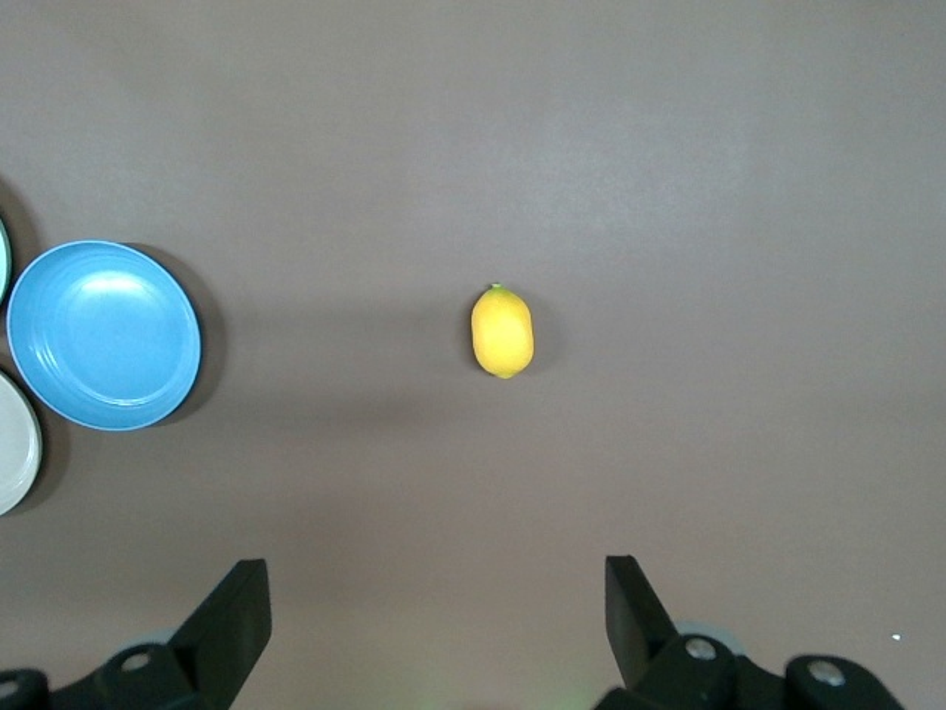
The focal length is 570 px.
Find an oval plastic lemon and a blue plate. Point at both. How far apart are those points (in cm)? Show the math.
Oval plastic lemon: pixel (500, 321), depth ~ 53.6 cm
Blue plate: pixel (104, 332), depth ~ 60.1 cm
Difference across the image ~ 41.7 cm
Depth difference = 60.1 - 53.6 = 6.5 cm
Straight-line distance = sqrt(difference across the image**2 + depth difference**2) = sqrt(41.7**2 + 6.5**2) = 42.2 cm
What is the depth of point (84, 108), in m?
0.566
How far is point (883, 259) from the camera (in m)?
0.574
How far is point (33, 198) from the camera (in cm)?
58.5
